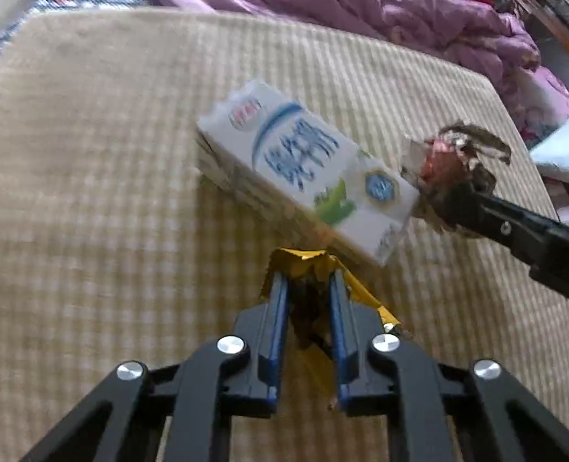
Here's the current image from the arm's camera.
which nearer the spot at x=519, y=1 or the spot at x=467, y=120 = the spot at x=467, y=120
the spot at x=547, y=101 vs the spot at x=295, y=47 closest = the spot at x=295, y=47
the spot at x=121, y=40-the spot at x=390, y=250 closer to camera = the spot at x=390, y=250
the spot at x=536, y=87 z distance from camera = 81.2 centimeters
the spot at x=390, y=250–the spot at x=467, y=120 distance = 21.6 centimeters
